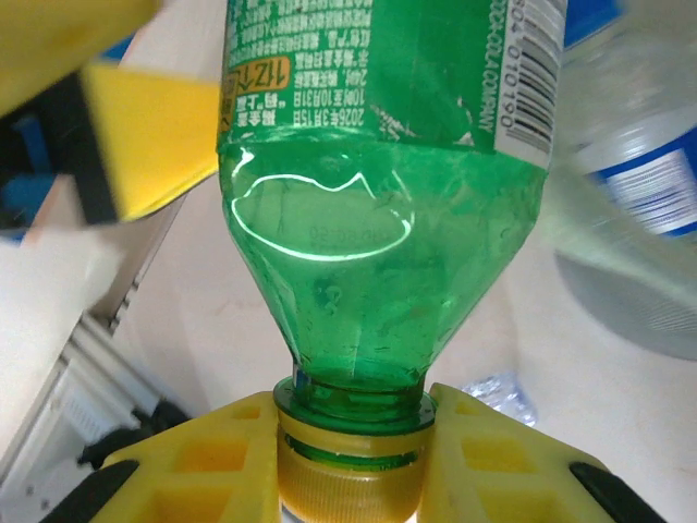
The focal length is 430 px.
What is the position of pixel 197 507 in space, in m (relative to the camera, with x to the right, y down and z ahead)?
(-0.021, 0.035, 0.060)

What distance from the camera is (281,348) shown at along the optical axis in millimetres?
493

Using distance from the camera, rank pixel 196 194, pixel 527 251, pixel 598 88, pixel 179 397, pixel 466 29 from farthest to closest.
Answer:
1. pixel 196 194
2. pixel 179 397
3. pixel 527 251
4. pixel 598 88
5. pixel 466 29

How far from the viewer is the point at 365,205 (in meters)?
0.061

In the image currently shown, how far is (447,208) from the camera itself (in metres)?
0.062

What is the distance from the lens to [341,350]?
0.229ft

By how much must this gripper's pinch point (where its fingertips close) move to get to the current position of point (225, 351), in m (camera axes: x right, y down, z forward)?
(-0.149, 0.076, 0.429)

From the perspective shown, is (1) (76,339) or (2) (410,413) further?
(1) (76,339)

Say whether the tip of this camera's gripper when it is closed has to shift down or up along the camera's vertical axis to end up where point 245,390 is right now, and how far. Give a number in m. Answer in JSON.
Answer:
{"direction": "down", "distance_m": 0.117}

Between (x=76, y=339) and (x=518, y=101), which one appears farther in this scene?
(x=76, y=339)

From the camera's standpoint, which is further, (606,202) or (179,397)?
(179,397)

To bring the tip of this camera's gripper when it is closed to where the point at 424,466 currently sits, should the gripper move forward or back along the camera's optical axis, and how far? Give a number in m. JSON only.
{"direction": "back", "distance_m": 0.020}

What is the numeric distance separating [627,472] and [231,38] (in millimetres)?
417

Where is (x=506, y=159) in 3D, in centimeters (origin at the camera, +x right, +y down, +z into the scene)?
(2.4, -1.5, 6.5)

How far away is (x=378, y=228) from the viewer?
0.202 feet

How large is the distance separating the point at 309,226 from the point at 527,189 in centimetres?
3.6

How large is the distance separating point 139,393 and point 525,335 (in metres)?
0.482

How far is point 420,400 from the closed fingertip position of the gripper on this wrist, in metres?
0.021

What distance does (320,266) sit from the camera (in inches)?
2.54

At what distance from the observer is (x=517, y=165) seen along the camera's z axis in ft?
0.217

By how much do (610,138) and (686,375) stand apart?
26.3 cm

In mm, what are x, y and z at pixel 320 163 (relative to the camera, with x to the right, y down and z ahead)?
(-4, -14, 61)

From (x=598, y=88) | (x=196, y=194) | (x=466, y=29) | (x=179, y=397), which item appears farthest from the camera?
(x=196, y=194)

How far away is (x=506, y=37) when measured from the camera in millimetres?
61

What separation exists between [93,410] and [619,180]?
0.665m

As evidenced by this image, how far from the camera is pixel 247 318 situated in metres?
0.522

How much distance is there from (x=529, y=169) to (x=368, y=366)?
41 millimetres
